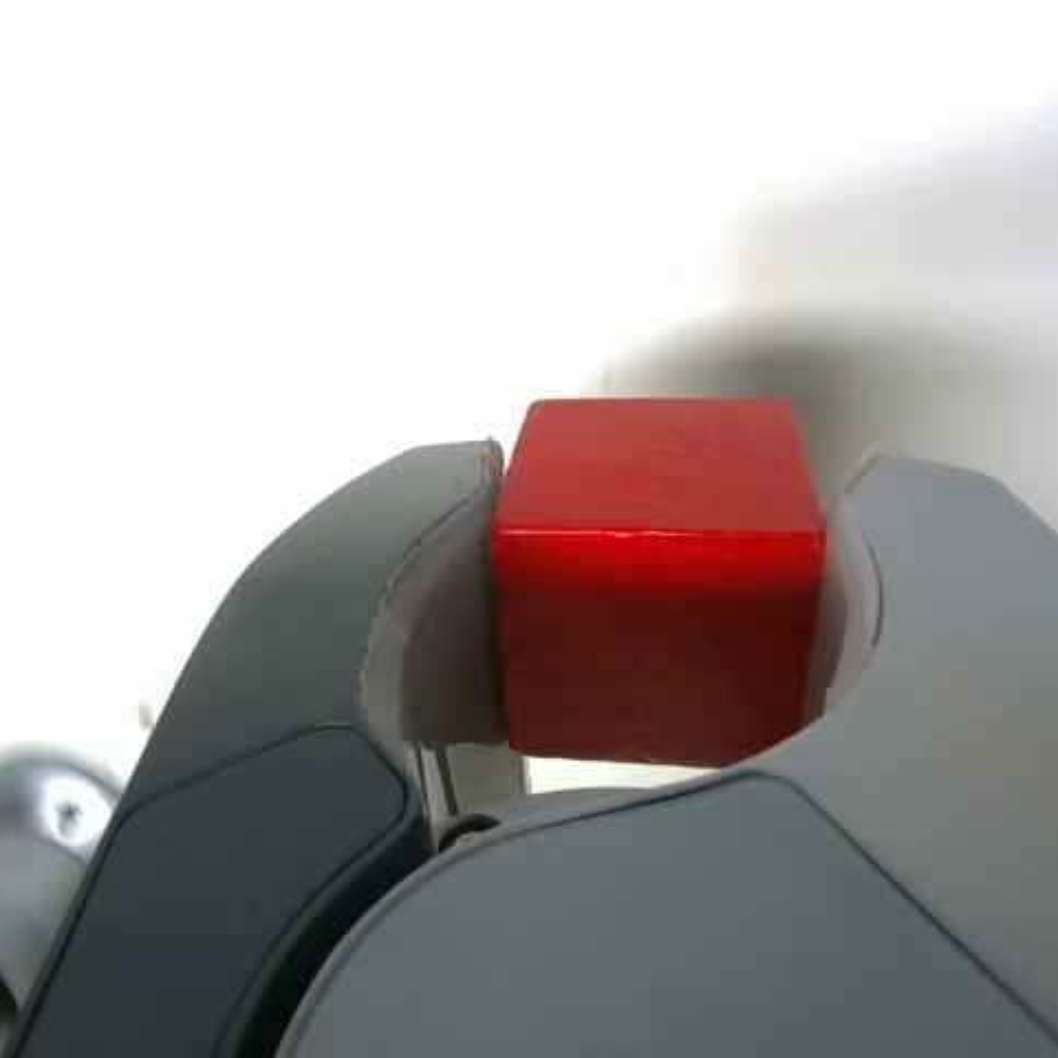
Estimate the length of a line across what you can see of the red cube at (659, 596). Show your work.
Physical size ≈ 5.2 cm
Edge pixels: (659, 400), (659, 761)
Size in the image = 761 - 400 = 361 px
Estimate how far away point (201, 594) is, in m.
0.33
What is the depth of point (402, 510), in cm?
10.3
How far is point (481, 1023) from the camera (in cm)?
5.2
